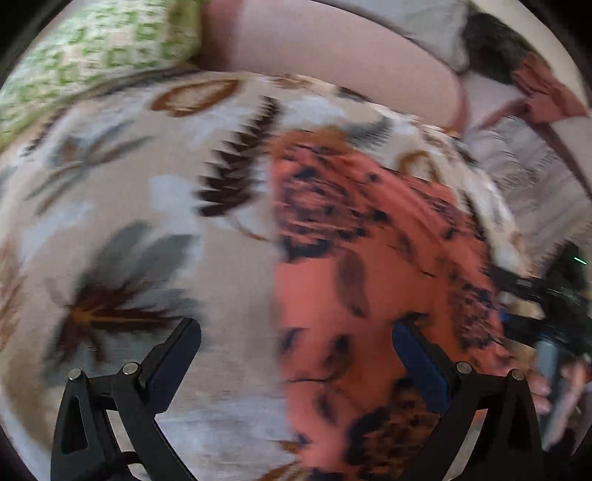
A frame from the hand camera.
How far back from the lens is the spot at (276,407)? I need it in mm. Leave out the unit.

121

how far past the spot at (228,306) is the spot at (242,160), depth-wise
I need it in mm. Leave out the unit.

63

Estimate the real-world distance between the spot at (276,407) and the spot at (148,186). I need it in mm. Leave out the unit.

205

